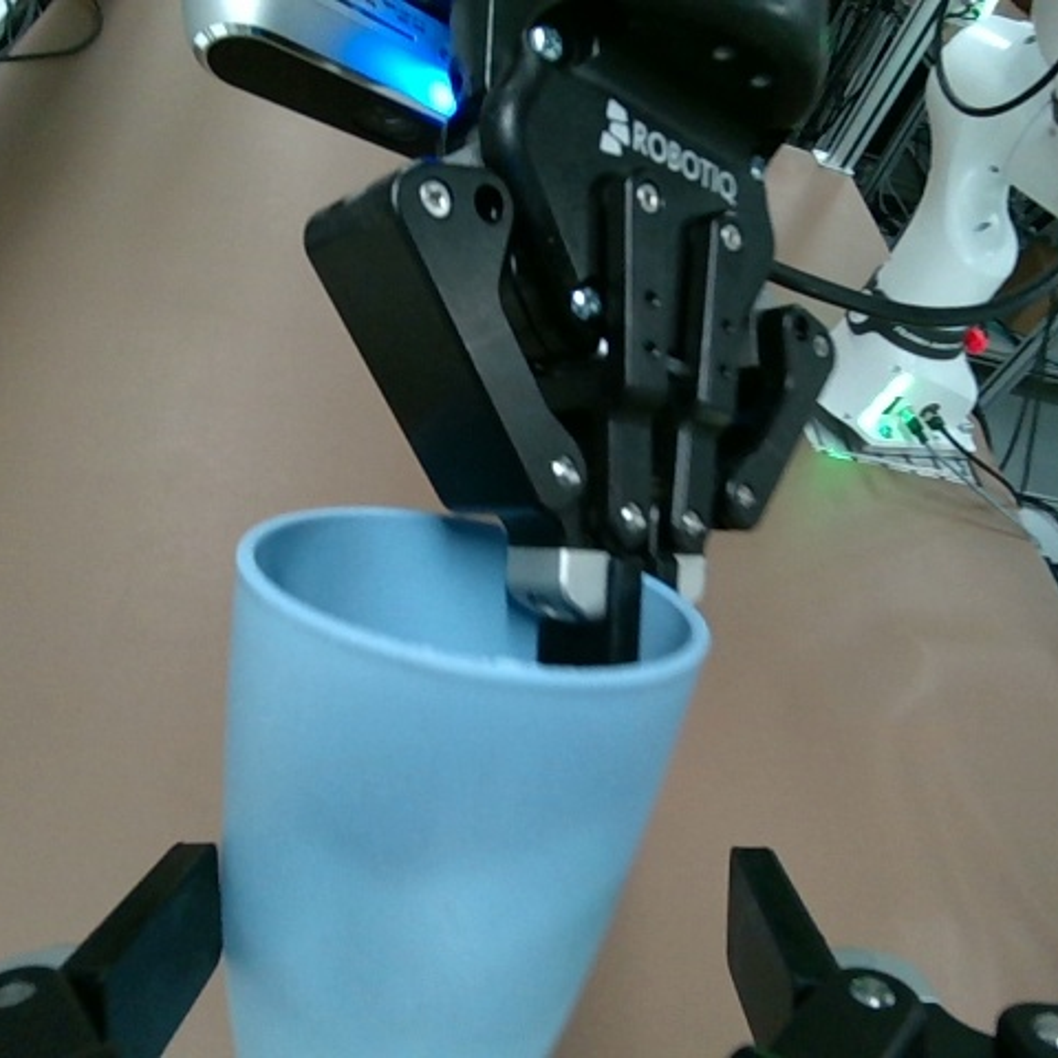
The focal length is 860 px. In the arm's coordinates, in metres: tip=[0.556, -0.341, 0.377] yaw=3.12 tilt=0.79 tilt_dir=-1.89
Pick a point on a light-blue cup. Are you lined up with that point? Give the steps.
Light-blue cup: pixel (441, 794)
Spot straight below the gripper: (480, 861)
Gap right in the image: about -0.015 m
Gap up in the image: about -0.003 m
Image right, in the arm's axes = (cos(yaw), sin(yaw)) = (cos(3.12), sin(3.12)) = (-1.000, 0.022)
Image up, in the arm's axes = (-sin(yaw), cos(yaw)) = (-0.022, -1.000)
Move = gap right * image right + gap up * image up = -0.015 * (-1.000, 0.022) + (-0.003) * (-0.022, -1.000) = (0.015, 0.003) m
Target = tip + move = (0.556, -0.341) + (0.015, 0.003) = (0.571, -0.338) m
Length of the move = sqrt(0.015^2 + 0.003^2) = 0.015 m
Lined up (within 0.02 m)? 0.015 < 0.02, so yes
